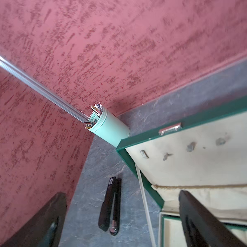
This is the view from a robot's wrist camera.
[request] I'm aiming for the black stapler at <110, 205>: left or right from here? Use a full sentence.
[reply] The side of the gripper that the black stapler at <110, 205> is on is the left.
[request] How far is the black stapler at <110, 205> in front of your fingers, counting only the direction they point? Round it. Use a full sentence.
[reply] Along the gripper's pointing direction, the black stapler at <110, 205> lies ahead of the fingertips by 0.21 m.
